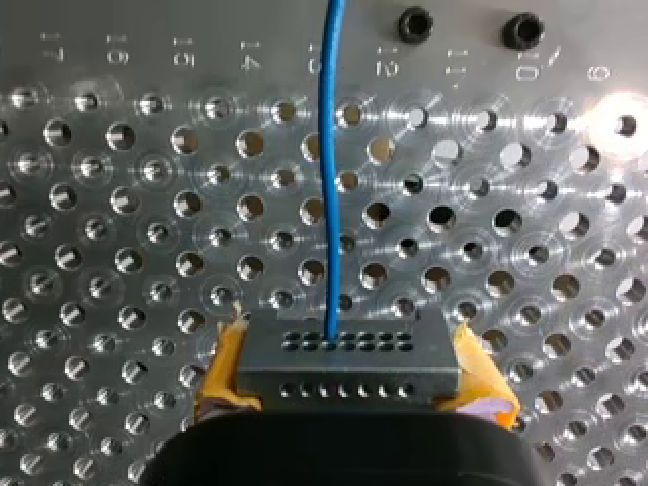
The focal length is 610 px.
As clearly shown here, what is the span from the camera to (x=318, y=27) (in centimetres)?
17.8

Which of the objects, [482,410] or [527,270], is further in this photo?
[527,270]

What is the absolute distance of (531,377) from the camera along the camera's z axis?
0.654ft

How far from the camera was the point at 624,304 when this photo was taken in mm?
190

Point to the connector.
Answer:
(349, 345)

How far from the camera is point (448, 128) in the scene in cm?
18.2

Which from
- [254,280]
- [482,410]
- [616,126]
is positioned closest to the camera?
[482,410]

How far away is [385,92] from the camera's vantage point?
181 millimetres

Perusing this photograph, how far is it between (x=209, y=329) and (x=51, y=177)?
69 mm

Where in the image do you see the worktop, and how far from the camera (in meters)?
[59, 252], 0.203 meters

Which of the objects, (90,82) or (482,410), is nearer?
(482,410)

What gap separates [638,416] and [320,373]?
0.489 feet

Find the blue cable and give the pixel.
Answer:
(331, 183)

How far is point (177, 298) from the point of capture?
0.203 meters

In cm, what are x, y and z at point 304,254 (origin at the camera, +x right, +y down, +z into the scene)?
(-0.6, 0.4, 19.5)

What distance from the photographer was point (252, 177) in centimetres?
19.1

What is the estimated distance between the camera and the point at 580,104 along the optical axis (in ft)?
0.581

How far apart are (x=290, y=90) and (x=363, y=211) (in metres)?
0.043

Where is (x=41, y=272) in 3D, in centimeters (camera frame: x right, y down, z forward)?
(-9.3, 1.0, 20.5)
